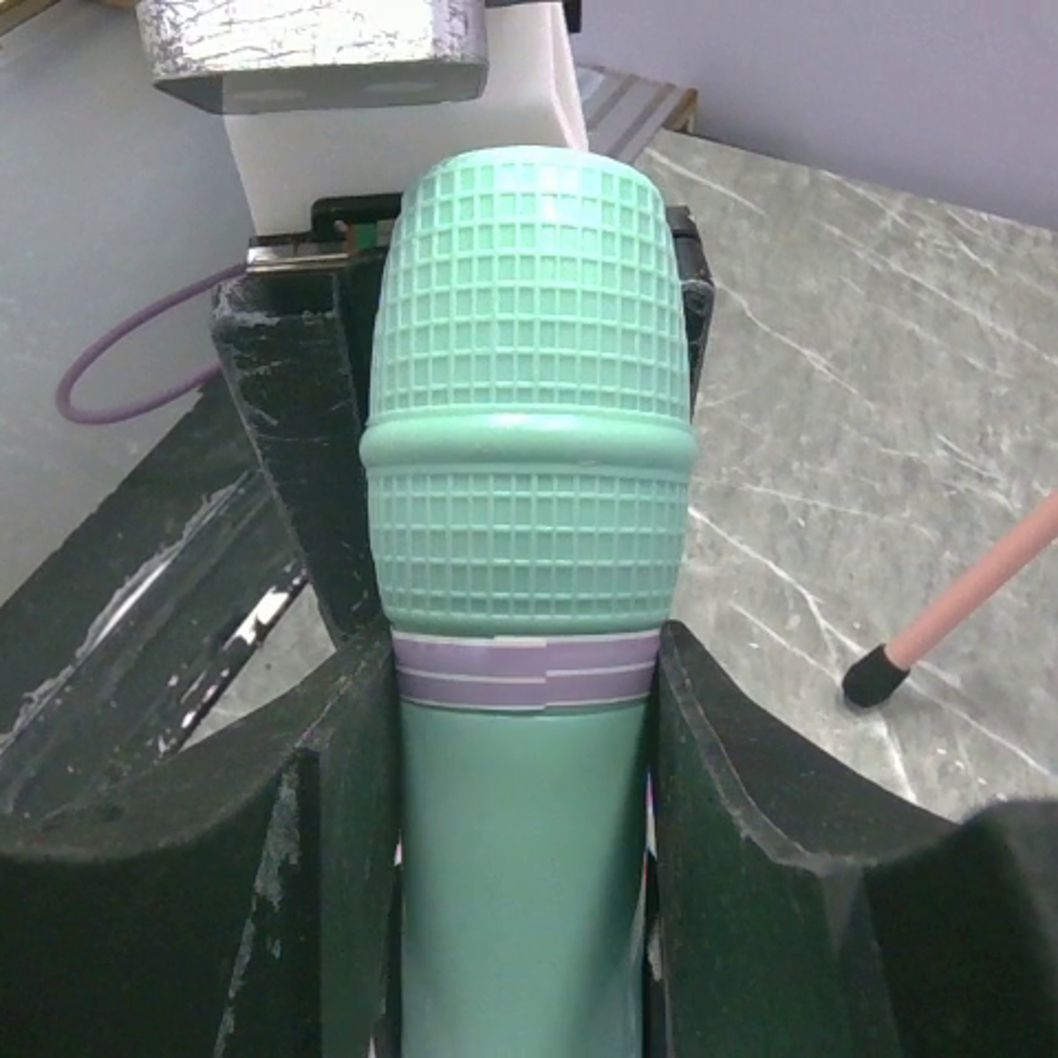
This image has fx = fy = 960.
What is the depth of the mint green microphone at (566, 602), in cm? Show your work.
True span ≈ 3.7 cm
Edge pixels: (384, 602), (671, 602)
Apparent span = 671 - 384 = 287 px
Depth = focal length * true span / apparent span = 960 * 3.7 / 287 = 12.4 cm
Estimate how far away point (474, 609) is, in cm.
11.8
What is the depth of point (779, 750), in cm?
9.3
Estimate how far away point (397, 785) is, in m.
0.125
